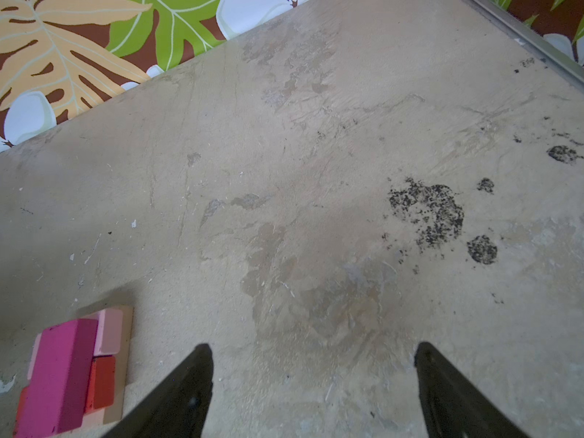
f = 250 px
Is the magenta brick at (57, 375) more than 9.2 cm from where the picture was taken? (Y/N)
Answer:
Y
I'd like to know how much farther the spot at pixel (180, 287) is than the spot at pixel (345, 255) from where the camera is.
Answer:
3.2 cm
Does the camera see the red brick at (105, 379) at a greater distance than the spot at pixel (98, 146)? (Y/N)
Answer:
N
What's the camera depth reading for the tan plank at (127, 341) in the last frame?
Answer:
21.1 cm
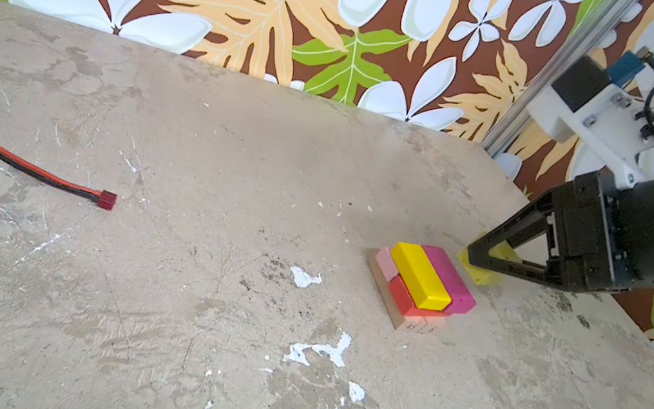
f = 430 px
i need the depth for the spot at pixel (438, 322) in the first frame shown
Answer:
15.1 cm
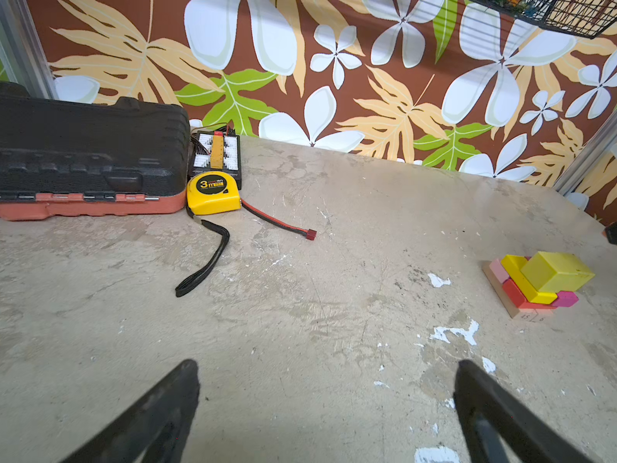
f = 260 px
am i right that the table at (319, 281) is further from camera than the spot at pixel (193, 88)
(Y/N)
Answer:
N
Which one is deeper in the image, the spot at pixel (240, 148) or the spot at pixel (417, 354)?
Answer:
the spot at pixel (240, 148)
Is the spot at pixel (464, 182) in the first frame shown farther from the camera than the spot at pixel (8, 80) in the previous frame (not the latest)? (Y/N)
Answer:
N
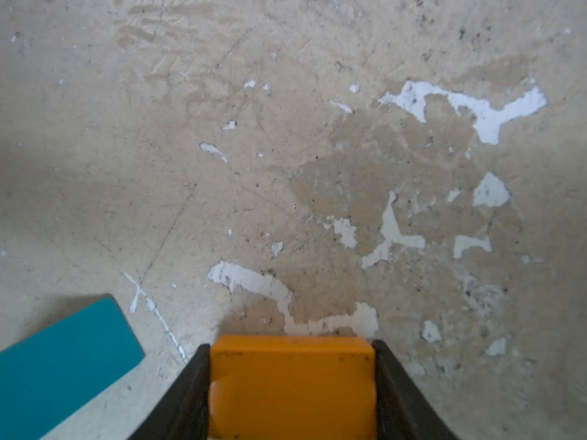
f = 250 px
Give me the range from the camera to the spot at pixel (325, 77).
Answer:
11.0 cm
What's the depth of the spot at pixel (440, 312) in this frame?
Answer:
10.3 cm
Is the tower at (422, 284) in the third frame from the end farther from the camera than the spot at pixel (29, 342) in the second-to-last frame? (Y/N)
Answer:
Y
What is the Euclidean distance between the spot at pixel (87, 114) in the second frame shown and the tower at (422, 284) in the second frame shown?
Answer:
31.9 cm
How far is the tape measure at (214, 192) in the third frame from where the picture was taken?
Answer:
31.7 cm
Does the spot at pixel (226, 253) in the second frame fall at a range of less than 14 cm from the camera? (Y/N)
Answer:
N
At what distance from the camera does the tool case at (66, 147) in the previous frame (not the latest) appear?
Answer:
26.8 cm
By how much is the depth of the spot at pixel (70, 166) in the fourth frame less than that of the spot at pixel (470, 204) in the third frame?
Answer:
38.2 cm
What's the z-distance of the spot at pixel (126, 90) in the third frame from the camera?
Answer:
49.3 cm
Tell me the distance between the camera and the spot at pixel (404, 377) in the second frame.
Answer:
34.6 cm
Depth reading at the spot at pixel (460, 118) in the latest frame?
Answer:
10.9 cm
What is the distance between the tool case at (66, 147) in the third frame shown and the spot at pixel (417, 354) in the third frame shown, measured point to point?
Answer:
38.5 cm
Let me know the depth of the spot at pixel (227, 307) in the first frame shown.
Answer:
19.9 cm
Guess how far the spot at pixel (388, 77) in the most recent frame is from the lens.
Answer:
11.1 cm
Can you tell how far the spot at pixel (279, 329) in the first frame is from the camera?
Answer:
18.0 cm
